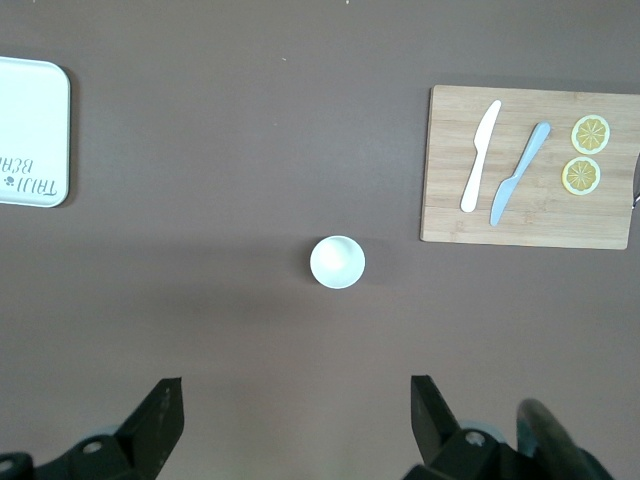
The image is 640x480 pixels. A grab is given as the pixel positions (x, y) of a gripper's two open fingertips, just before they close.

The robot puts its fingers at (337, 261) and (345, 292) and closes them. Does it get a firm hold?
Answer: Yes

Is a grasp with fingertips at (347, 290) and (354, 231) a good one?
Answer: Yes

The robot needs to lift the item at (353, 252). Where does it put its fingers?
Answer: [[308, 264], [364, 250]]

